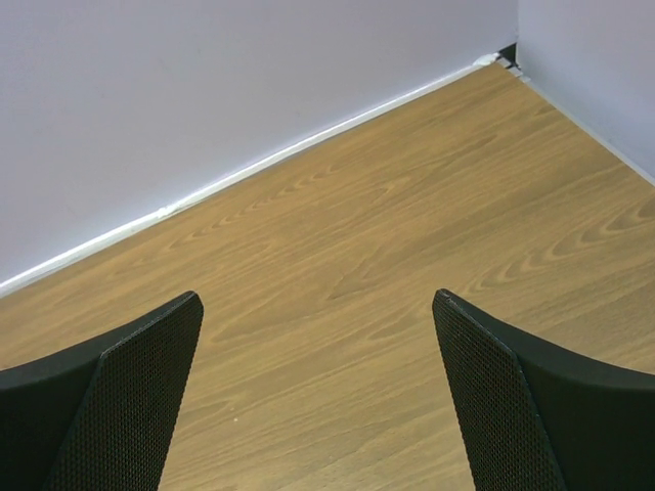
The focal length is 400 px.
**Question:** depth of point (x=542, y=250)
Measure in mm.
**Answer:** roughly 351 millimeters

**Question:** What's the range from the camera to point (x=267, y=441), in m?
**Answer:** roughly 0.336 meters

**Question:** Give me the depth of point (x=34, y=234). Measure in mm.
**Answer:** roughly 596 millimeters

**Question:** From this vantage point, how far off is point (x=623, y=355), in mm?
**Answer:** roughly 282 millimeters

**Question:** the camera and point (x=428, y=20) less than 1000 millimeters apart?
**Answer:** yep

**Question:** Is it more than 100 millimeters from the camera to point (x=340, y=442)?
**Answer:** yep

